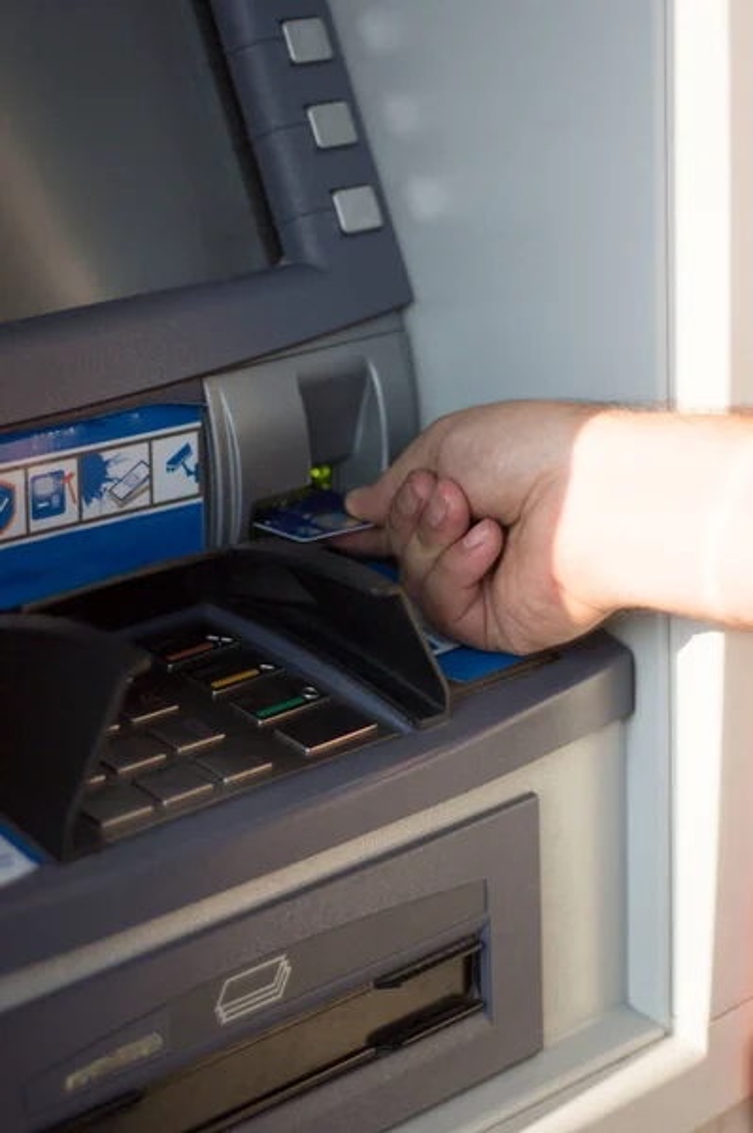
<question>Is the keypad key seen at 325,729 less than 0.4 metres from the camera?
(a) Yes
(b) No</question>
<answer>(b)</answer>
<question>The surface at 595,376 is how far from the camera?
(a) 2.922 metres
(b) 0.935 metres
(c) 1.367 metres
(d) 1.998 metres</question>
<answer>(b)</answer>
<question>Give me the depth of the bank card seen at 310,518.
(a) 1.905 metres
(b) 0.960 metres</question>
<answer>(b)</answer>
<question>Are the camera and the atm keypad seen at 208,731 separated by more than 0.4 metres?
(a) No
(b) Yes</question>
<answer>(b)</answer>
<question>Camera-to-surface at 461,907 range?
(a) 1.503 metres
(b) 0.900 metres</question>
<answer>(b)</answer>
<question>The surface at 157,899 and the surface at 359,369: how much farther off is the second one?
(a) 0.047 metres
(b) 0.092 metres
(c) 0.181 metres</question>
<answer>(c)</answer>
